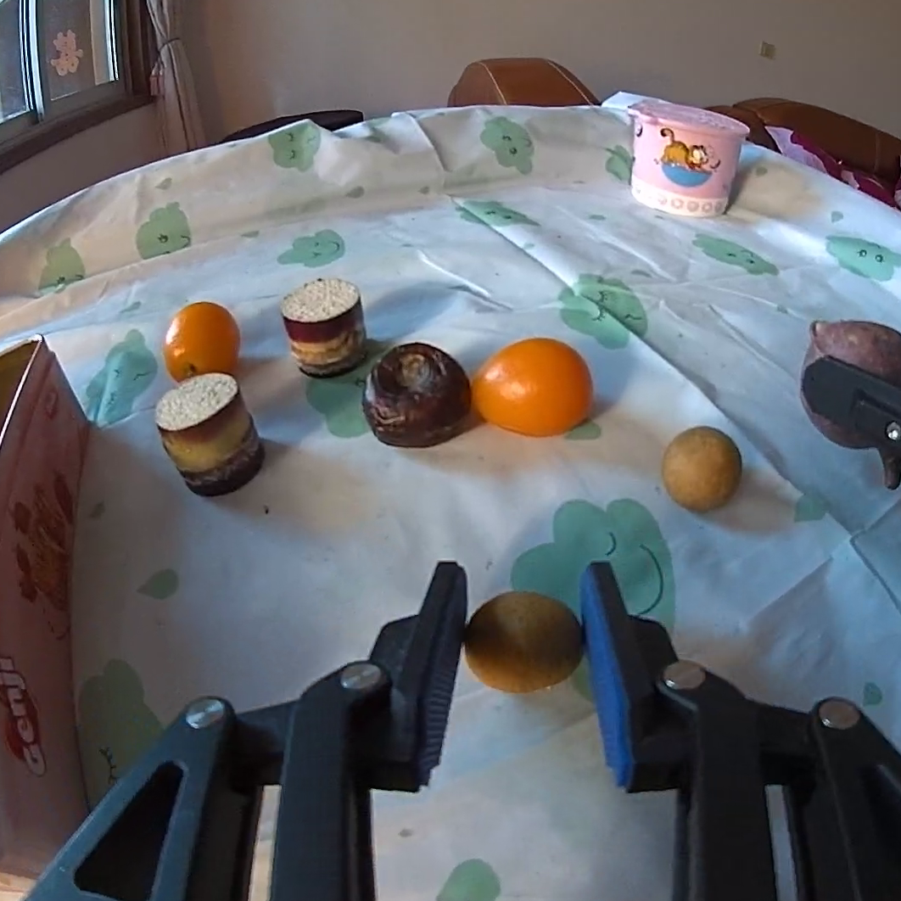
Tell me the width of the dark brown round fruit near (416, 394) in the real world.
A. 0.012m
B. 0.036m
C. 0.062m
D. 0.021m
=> B.
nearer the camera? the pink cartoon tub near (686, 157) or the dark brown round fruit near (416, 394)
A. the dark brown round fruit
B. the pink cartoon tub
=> A.
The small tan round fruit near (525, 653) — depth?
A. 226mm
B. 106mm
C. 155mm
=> B.
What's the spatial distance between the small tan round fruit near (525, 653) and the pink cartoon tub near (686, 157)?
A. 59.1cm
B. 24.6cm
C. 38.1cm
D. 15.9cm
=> C.
